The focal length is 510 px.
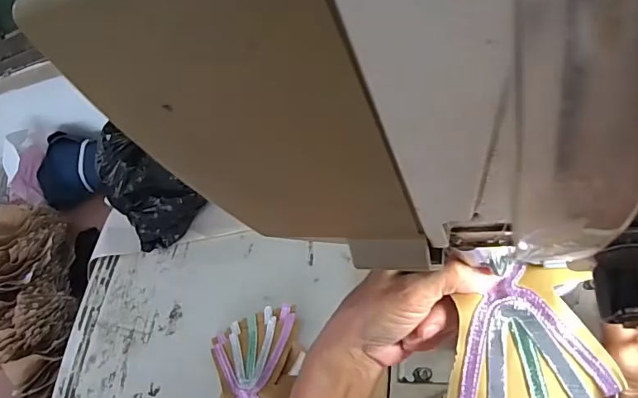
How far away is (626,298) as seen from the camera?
0.13m

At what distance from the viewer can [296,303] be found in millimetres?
522

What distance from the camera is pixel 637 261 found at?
0.14 m

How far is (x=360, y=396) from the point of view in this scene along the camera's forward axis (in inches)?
12.34

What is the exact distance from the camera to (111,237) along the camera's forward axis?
2.196 ft
